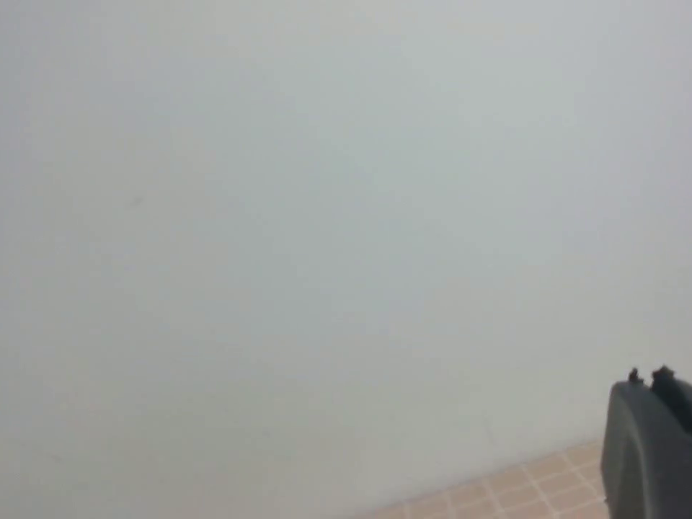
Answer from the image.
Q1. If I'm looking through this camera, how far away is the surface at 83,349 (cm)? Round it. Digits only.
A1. 61

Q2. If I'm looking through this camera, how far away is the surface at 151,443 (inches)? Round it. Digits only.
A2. 25

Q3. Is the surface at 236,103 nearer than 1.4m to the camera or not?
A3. yep

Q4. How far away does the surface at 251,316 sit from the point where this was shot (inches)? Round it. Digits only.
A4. 25

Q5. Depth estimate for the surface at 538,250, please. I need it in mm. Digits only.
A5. 651

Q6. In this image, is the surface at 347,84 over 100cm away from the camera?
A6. nope

